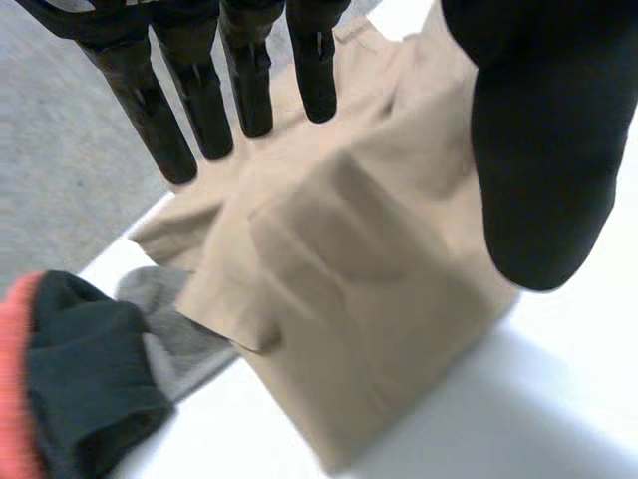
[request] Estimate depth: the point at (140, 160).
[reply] ~64.3 cm.
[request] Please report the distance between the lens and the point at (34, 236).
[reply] ~59.2 cm.
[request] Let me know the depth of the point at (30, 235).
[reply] ~59.0 cm.
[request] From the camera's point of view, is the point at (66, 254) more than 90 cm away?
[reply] Nope.
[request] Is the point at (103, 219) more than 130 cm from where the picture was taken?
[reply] Nope.
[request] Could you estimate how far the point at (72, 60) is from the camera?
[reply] ~56.0 cm.
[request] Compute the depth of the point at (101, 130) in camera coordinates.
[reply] ~60.2 cm.
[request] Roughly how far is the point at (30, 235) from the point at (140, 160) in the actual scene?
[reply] ~19.7 cm.
